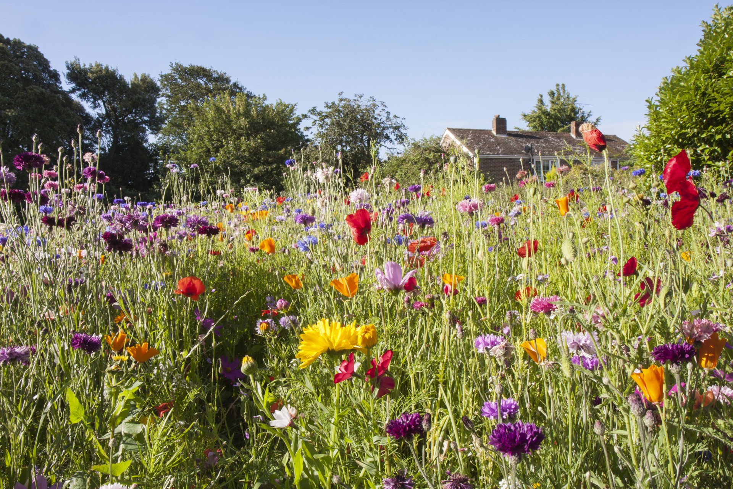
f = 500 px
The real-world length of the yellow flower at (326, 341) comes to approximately 0.063 metres.
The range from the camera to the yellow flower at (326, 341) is 0.515 metres.
